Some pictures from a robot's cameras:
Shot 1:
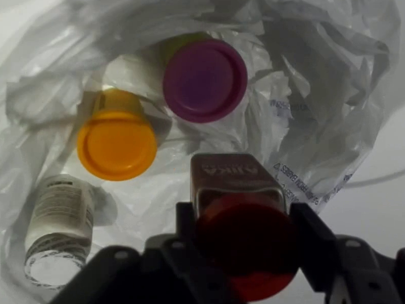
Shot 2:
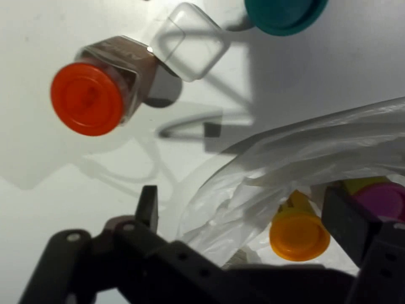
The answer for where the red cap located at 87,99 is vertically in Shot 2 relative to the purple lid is up.
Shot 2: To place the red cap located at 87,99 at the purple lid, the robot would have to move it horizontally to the right in the image.
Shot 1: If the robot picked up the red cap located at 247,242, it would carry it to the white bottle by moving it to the left in the frame.
